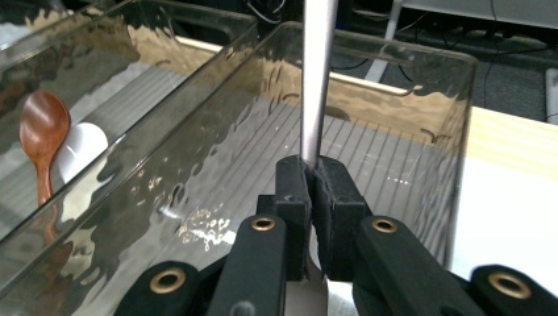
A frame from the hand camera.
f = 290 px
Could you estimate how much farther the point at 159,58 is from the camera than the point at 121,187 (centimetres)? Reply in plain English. Around 20.2 cm deeper.
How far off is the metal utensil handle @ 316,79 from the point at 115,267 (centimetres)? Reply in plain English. Roughly 15.6 cm in a straight line.
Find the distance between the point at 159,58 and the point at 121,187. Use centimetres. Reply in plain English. About 25.3 cm.
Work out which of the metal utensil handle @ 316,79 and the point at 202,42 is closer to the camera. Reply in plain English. The closer one is the metal utensil handle @ 316,79.
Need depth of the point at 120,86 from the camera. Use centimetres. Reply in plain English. It's about 32.2 cm away.
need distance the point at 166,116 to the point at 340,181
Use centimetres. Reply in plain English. About 14.6 cm apart.
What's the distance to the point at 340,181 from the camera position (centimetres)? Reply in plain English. Around 8.3 cm.
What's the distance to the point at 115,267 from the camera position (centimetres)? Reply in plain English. Estimated at 16.2 cm.
